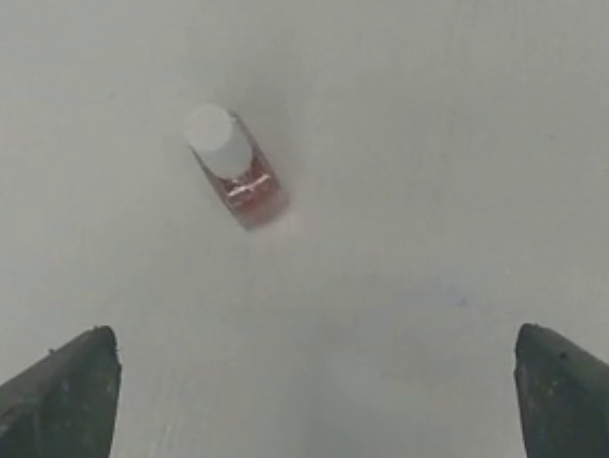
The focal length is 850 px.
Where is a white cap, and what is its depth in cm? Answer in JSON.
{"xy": [204, 124], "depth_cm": 29.9}
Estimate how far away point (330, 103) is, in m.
0.326
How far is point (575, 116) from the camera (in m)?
0.314
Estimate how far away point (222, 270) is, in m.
0.316
